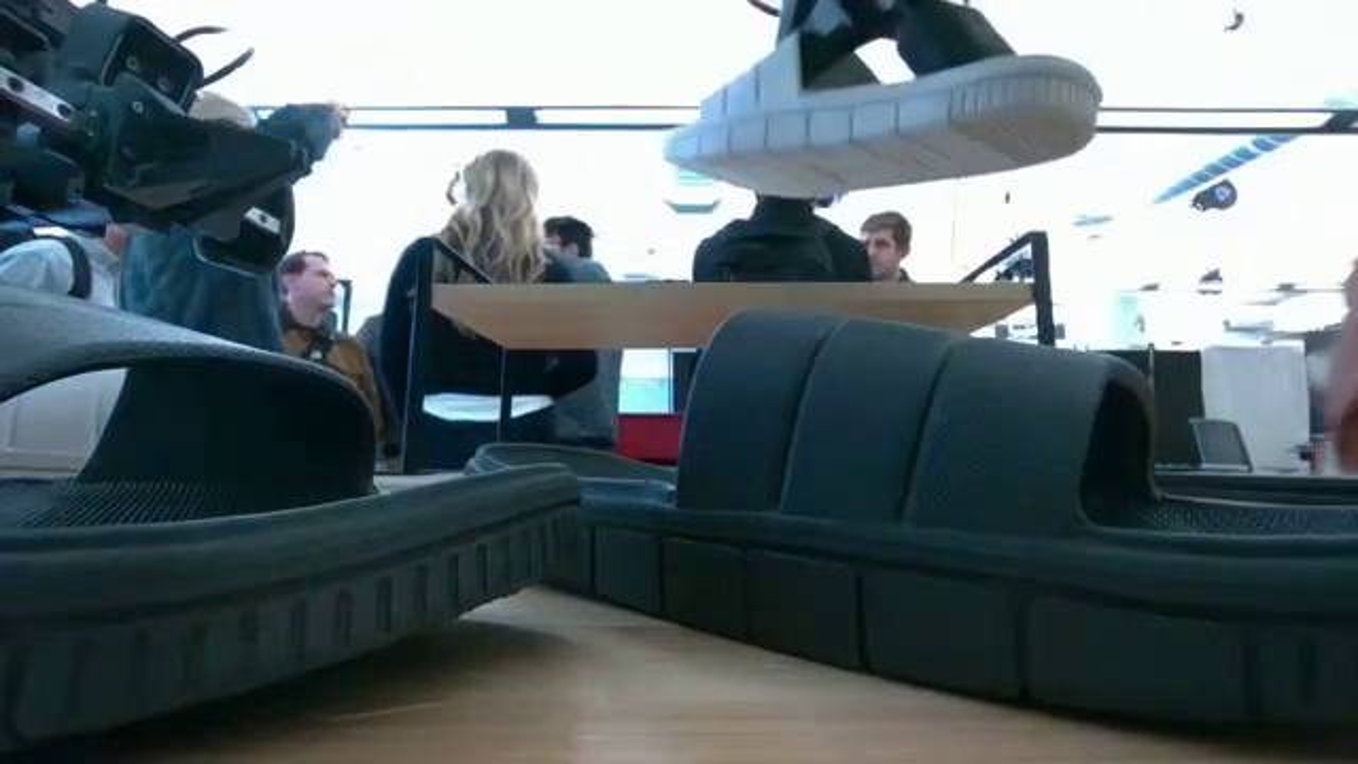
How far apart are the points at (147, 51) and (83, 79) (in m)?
0.034
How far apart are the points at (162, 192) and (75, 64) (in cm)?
8.6
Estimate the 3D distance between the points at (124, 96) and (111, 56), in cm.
4.6
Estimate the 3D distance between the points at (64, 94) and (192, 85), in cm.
6.5
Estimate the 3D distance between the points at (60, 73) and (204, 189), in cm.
10.2
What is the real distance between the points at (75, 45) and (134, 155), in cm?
8.0
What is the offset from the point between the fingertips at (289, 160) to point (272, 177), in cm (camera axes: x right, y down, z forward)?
-1.0, 0.8, 0.3
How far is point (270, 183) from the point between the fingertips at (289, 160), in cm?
1.7
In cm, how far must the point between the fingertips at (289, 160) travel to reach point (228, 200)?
4.2
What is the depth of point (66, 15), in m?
0.393
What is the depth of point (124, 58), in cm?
36.1
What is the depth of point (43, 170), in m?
0.344
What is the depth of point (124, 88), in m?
0.330
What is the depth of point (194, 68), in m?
0.396
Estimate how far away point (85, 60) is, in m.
0.353
